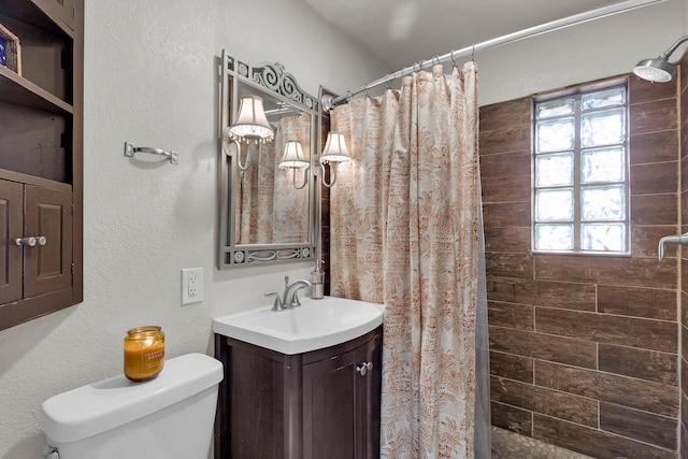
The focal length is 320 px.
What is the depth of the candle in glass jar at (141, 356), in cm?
93.6
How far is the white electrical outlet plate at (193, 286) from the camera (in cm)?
125.4
